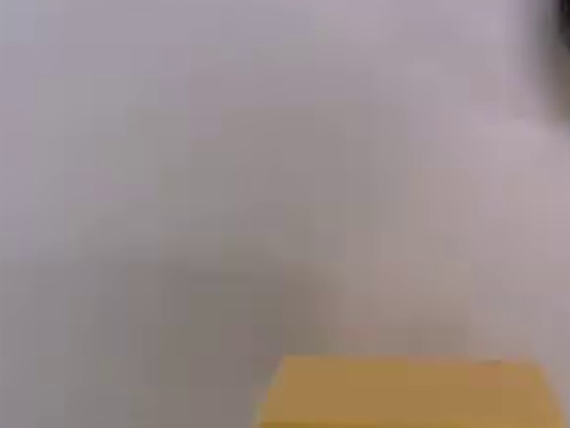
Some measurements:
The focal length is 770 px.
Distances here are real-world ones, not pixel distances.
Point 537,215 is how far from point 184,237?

about 0.055 m

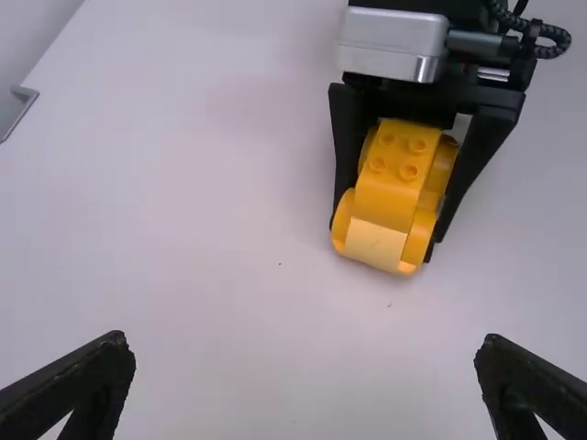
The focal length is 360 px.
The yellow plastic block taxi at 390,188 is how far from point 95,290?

about 0.217 m

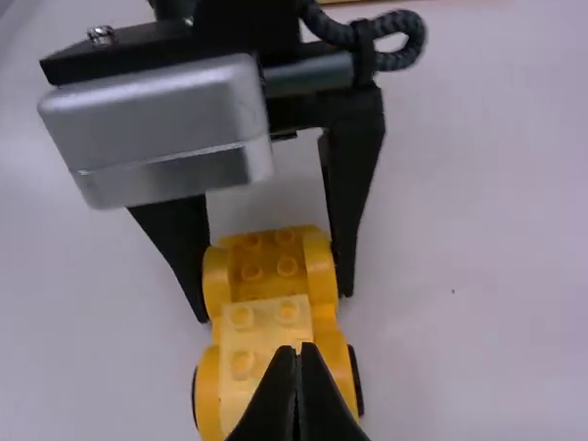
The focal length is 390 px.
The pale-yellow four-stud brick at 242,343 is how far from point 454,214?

about 0.141 m

